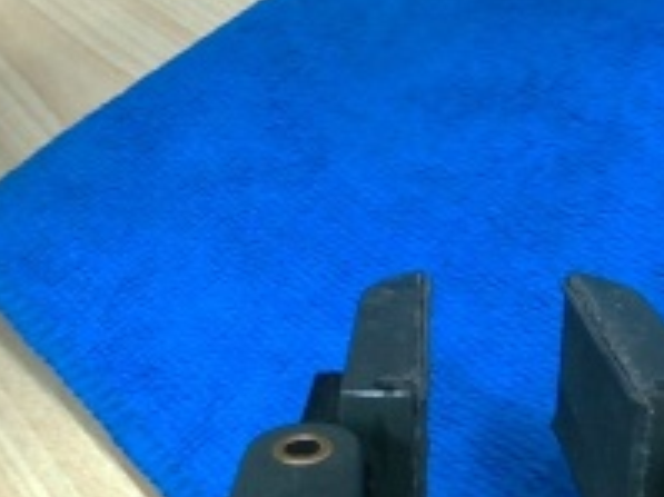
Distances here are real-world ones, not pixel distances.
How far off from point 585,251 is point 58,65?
155mm

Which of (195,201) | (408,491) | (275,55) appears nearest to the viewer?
(408,491)

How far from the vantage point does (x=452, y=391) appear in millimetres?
125

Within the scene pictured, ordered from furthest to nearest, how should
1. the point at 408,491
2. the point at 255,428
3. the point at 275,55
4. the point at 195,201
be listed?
1. the point at 275,55
2. the point at 195,201
3. the point at 255,428
4. the point at 408,491

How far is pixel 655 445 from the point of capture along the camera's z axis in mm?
68

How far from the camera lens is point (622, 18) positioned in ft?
0.61

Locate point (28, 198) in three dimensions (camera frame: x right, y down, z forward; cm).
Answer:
(-7.0, -1.1, 18.2)

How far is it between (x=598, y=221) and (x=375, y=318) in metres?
0.09

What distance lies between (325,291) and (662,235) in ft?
0.24

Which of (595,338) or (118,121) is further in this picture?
(118,121)

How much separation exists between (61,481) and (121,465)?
0.039ft

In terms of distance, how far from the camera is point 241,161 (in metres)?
0.18

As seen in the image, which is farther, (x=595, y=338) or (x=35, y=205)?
(x=35, y=205)

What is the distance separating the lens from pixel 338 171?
0.563 feet

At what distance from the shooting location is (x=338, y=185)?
169 mm

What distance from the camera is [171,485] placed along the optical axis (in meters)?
0.13

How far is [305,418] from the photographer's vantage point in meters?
0.09

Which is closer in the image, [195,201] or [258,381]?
[258,381]

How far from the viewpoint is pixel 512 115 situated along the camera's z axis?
0.17 meters

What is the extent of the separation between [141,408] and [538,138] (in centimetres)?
10.6

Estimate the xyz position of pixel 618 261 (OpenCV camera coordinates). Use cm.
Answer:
(6.1, 0.3, 14.8)

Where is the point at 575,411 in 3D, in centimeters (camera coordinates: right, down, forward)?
(3.1, 2.1, 8.8)
